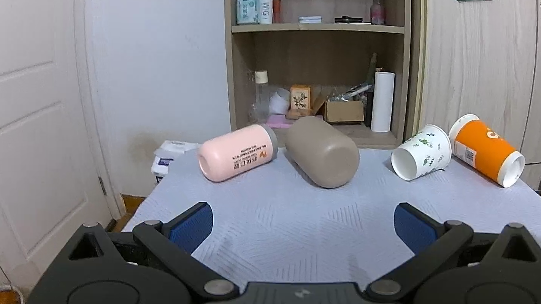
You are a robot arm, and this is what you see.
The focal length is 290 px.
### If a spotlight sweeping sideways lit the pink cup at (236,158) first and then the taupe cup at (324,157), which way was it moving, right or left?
right

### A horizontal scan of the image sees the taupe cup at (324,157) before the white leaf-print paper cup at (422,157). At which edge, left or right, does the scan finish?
right

